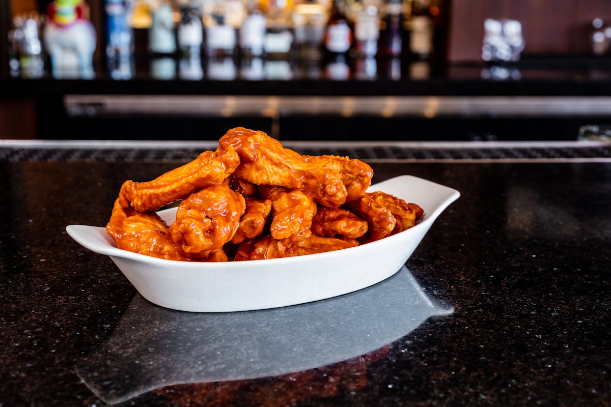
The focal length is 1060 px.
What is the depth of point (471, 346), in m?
0.70
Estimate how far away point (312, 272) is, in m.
0.73
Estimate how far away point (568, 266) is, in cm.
86.0
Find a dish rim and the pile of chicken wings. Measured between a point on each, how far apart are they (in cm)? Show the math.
Dish rim: at (283, 260), depth ~ 71.1 cm
Pile of chicken wings: at (257, 205), depth ~ 75.1 cm
Offset in the image plane ~ 4.1 cm
Depth offset = 75.1 - 71.1 = 4.0 cm
Distance = sqrt(offset in the image plane**2 + depth offset**2) = sqrt(4.1**2 + 4.0**2) = 5.7 cm
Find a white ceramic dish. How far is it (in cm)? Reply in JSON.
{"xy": [274, 272], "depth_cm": 72.1}
